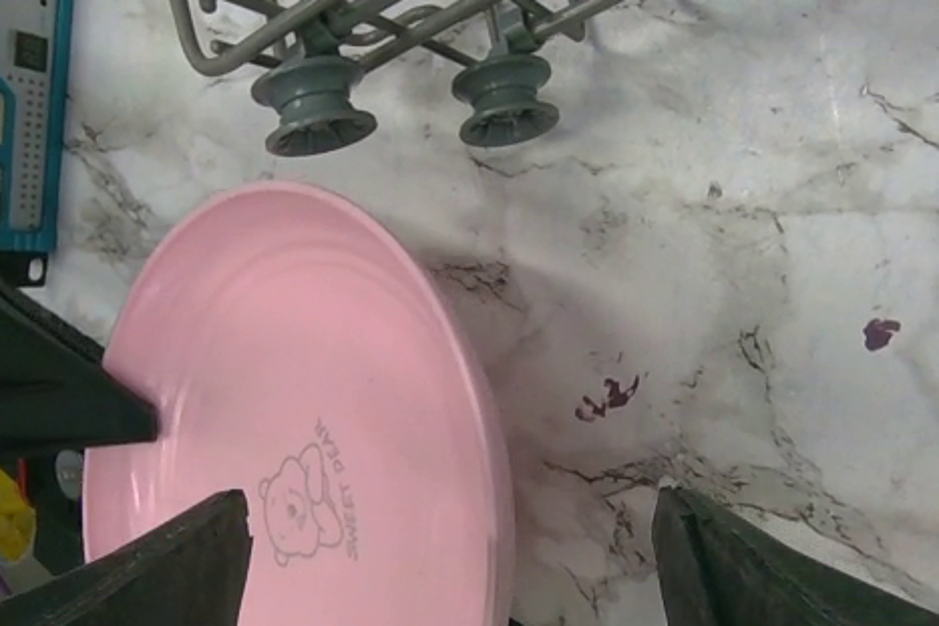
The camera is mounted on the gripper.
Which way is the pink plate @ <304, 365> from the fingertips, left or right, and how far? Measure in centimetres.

Left: 5.2 centimetres.

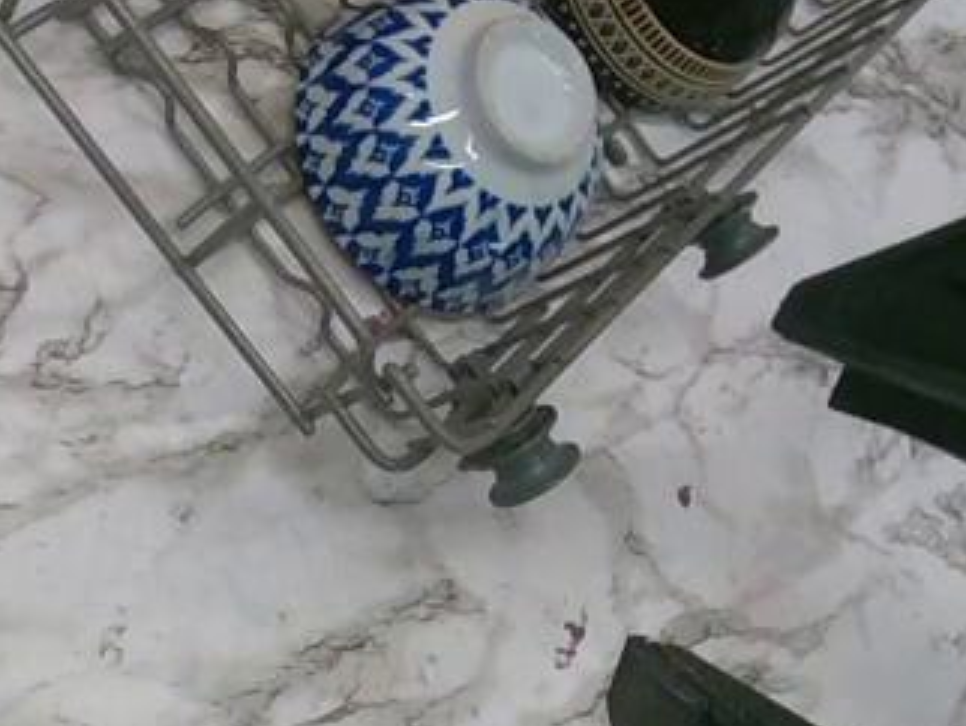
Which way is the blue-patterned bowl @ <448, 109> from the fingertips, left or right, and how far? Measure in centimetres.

Right: 4.3 centimetres.

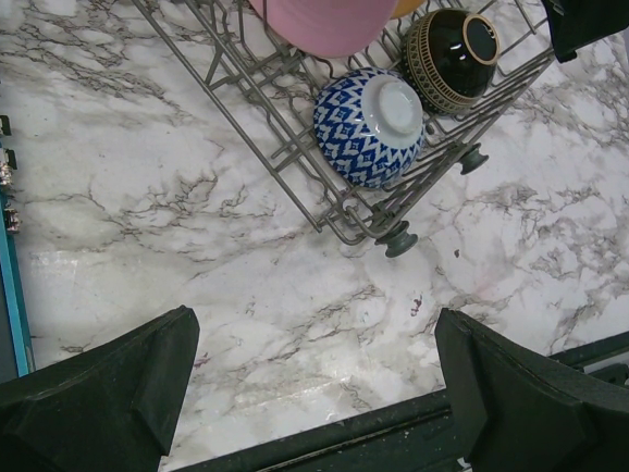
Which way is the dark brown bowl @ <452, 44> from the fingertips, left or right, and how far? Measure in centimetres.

Right: 12.4 centimetres.

